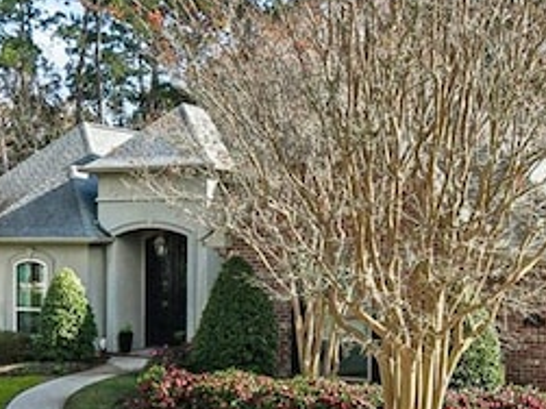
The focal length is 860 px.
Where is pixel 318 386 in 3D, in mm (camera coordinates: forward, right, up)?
(10482, 569, -2259)

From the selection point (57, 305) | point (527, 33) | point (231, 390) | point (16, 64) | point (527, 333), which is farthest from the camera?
point (16, 64)

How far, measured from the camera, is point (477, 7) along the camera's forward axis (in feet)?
17.7

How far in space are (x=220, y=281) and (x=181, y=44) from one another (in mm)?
7170

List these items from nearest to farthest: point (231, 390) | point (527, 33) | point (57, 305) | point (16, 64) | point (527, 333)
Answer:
point (527, 33), point (231, 390), point (527, 333), point (57, 305), point (16, 64)

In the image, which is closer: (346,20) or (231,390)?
(346,20)

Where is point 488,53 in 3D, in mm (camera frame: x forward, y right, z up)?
(5550, 1403, 978)

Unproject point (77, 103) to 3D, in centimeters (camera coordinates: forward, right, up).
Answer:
(4277, -914, 468)

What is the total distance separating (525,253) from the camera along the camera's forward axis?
6.13 meters

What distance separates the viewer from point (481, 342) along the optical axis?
11.2 m

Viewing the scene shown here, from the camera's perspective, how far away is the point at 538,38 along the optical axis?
5.53m

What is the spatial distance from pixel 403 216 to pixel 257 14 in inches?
81.6

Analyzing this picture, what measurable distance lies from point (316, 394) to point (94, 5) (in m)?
5.11

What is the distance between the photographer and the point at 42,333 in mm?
16989

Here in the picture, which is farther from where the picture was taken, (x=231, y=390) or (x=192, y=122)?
(x=192, y=122)

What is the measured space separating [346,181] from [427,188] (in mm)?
556

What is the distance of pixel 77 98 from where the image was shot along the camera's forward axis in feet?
140

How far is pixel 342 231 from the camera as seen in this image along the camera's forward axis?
6.15 metres

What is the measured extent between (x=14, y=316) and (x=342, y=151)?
14.8 metres

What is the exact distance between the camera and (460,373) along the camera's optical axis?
11.1 m

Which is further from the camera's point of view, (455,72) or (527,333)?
(527,333)

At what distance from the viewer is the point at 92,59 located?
44.2 metres

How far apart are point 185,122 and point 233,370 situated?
502 cm
